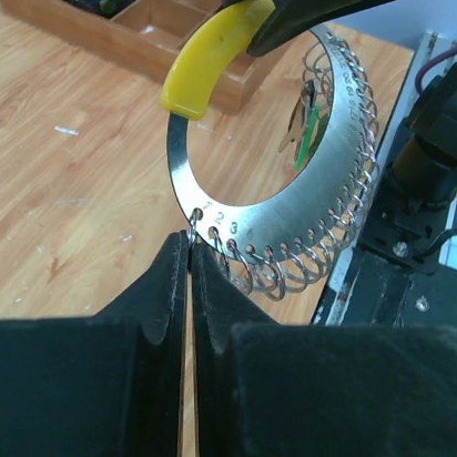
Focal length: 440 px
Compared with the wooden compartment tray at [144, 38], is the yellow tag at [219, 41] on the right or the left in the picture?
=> right
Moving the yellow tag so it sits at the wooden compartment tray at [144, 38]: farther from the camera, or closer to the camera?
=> farther
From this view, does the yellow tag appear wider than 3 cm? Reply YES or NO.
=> NO
